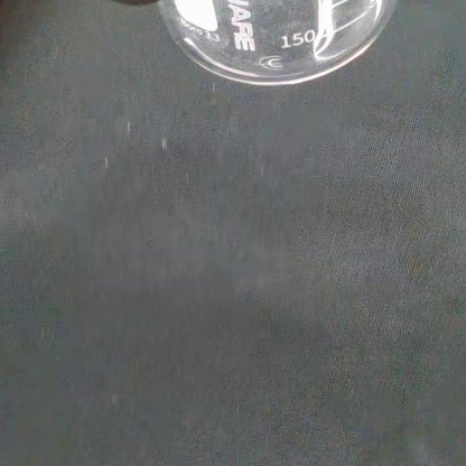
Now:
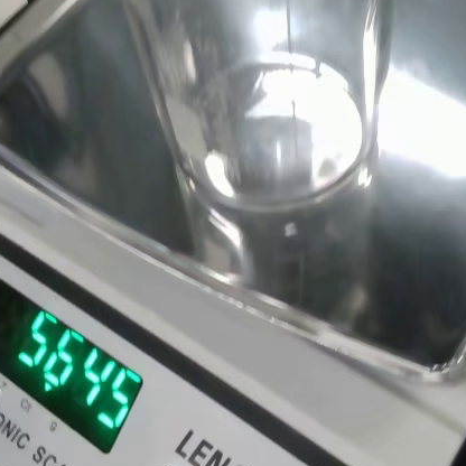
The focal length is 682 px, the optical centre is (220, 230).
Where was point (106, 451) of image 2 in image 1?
out of view
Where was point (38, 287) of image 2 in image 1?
out of view
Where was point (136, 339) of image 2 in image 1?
out of view
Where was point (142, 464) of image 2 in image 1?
out of view
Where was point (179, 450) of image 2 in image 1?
out of view
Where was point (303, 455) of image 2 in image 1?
out of view
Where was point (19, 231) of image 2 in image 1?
out of view
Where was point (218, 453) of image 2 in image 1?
out of view
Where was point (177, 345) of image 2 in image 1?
out of view
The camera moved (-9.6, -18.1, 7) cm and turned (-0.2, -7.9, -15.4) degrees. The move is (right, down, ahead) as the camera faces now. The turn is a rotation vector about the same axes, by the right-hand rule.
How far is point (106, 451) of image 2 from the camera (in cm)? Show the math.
In image 1: out of view, so can't triangulate
Depth ≈ 20.2 cm
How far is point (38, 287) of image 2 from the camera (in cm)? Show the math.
In image 1: out of view, so can't triangulate
Depth ≈ 21.8 cm
